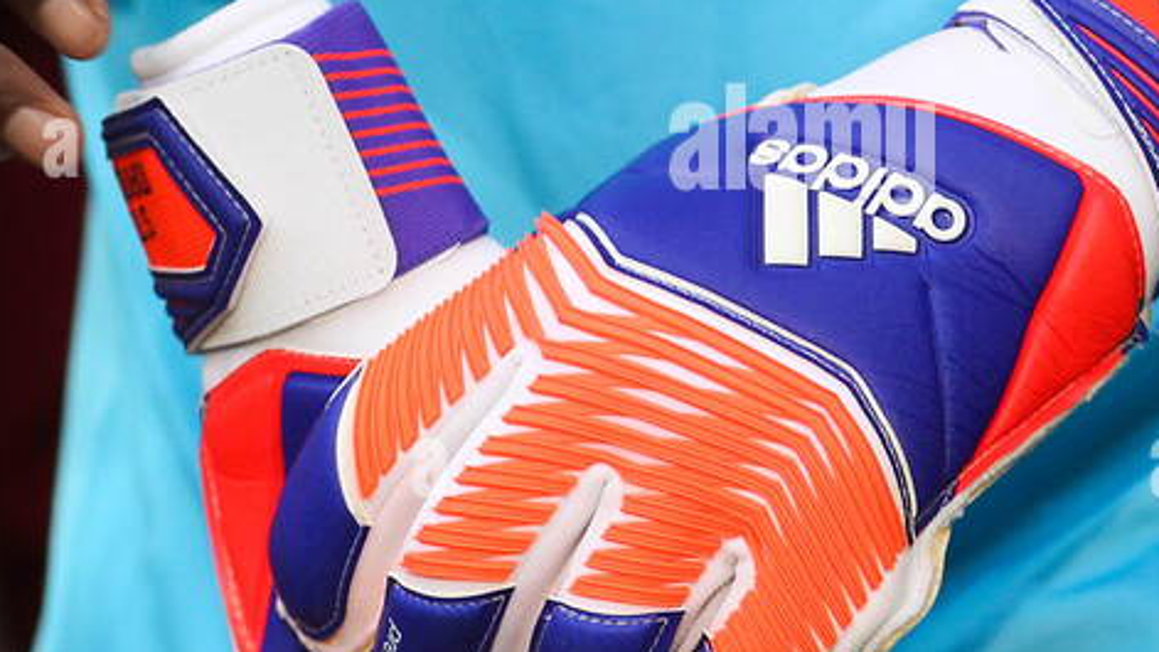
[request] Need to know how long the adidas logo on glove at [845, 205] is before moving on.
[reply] 4.1cm
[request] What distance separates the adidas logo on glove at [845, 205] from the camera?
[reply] 113.0cm
